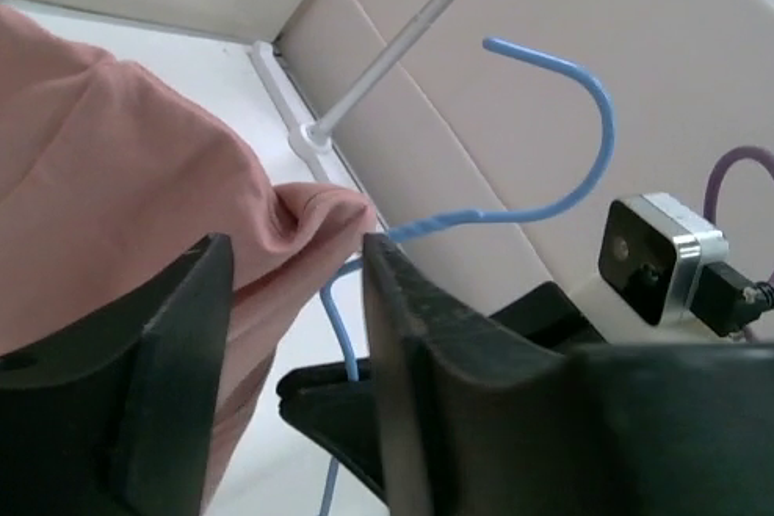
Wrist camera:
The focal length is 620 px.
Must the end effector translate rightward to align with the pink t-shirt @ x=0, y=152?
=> Nope.
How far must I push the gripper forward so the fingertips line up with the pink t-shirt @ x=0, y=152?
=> In the gripper's forward direction, the gap from the tips to the pink t-shirt @ x=0, y=152 measures 1.7 in.
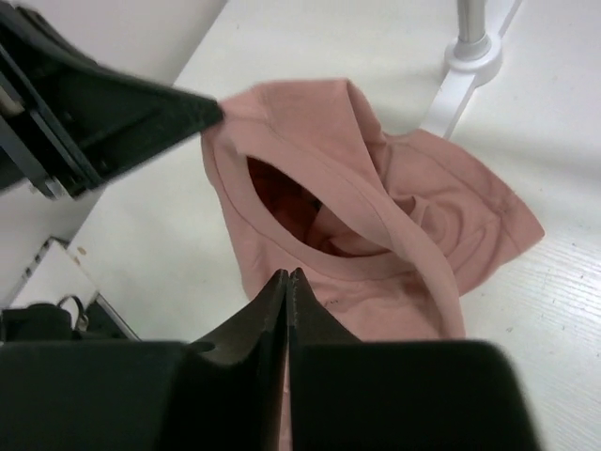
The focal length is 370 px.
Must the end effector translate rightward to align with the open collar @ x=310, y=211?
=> Yep.
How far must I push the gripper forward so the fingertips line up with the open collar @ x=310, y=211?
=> In the gripper's forward direction, the gap from the tips to the open collar @ x=310, y=211 measures 7.2 in.
